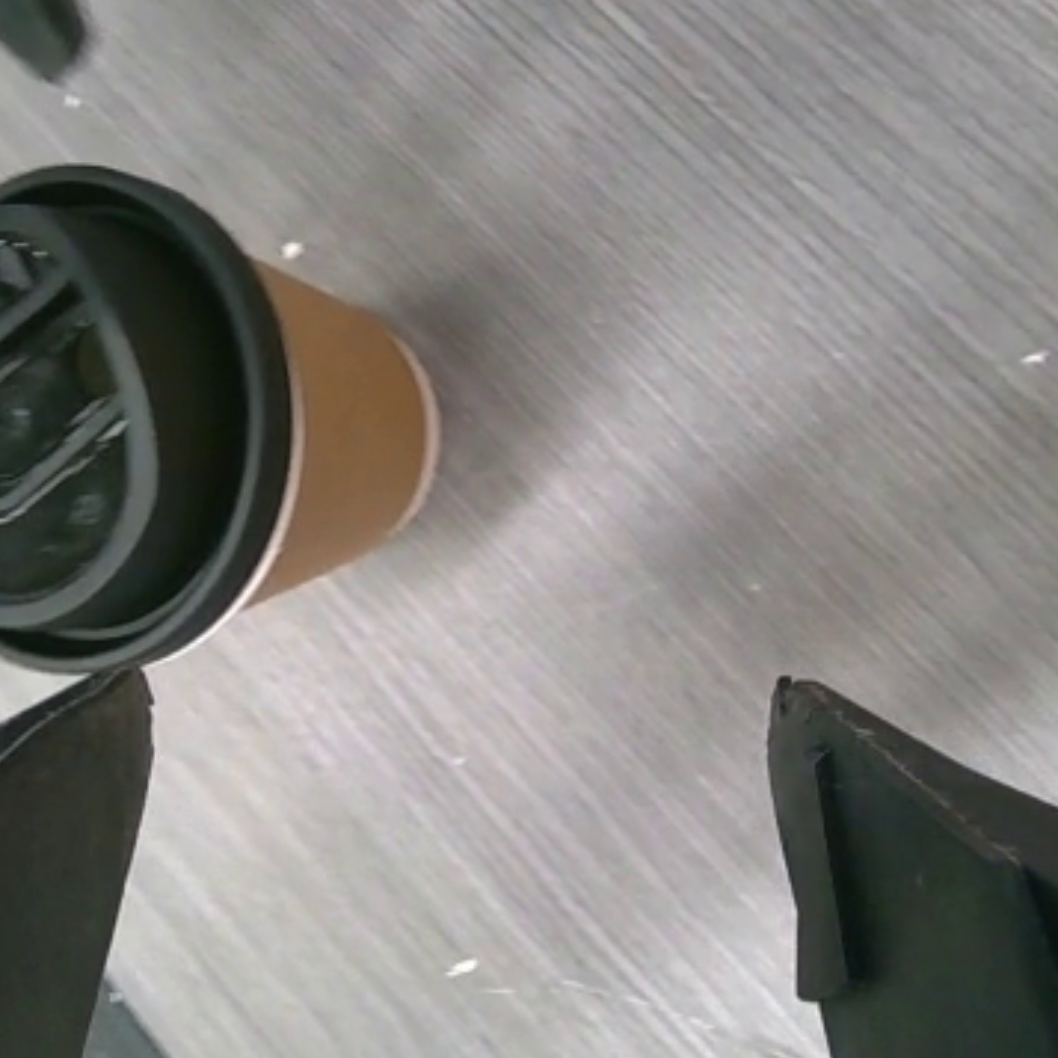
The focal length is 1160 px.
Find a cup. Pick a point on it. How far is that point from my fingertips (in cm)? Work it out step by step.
Where the fingertips would meet: at (451, 705), depth ≈ 14.9 cm
Cup: at (134, 434), depth ≈ 17.6 cm
Forward = object depth − fingertip depth = 17.6 − 14.9 = 2.7 cm
Right of the fingertips ≈ -4.9 cm
Down from the fingertips ≈ -3.8 cm
Straight-line distance = √(forward² + right² + down²) = √(2.7² + (-4.9)² + (-3.8)²) = 6.8 cm
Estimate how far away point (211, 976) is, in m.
0.32
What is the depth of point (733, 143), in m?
0.25
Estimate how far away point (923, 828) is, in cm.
9.8
